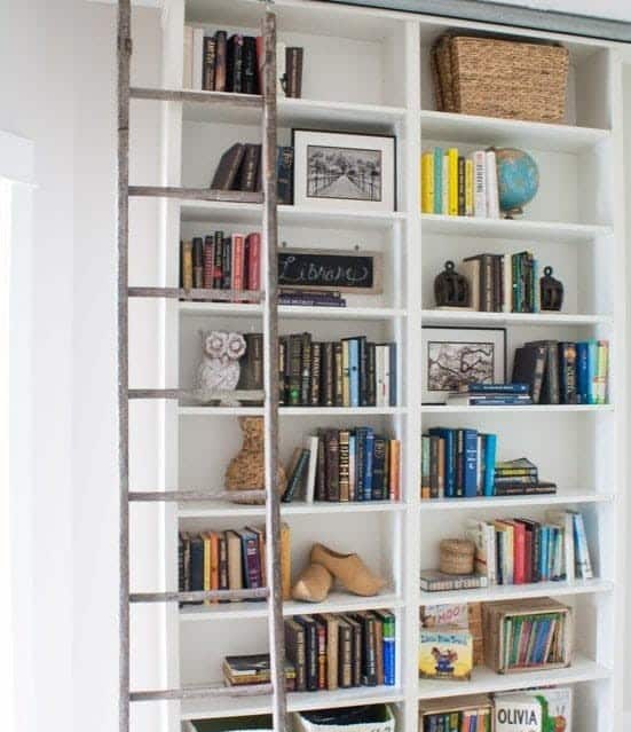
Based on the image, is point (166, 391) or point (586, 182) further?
point (586, 182)

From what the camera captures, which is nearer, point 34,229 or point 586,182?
point 34,229

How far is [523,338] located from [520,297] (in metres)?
0.23

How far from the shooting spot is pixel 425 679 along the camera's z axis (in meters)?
2.91

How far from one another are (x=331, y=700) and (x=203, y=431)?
3.07 ft

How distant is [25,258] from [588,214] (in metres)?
1.97

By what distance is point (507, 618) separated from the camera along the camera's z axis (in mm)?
2992

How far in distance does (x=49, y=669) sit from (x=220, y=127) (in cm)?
180

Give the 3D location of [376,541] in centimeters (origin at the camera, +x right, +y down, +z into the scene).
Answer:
(21, 60, 304)

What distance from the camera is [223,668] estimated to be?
112 inches

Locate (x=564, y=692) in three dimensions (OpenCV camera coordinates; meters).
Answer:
(0.87, 1.14, 3.06)

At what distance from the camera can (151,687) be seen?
278 cm

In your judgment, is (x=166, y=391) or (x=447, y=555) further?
(x=447, y=555)

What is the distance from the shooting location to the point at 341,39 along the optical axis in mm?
3016

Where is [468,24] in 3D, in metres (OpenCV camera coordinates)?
(0.50, -1.11, 2.87)

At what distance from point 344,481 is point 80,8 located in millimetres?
1709

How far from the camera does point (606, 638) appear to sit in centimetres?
306

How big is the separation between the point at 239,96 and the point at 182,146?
36 centimetres

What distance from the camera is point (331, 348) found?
2.81 m

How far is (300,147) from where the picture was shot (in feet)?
9.28

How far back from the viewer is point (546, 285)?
3.10m
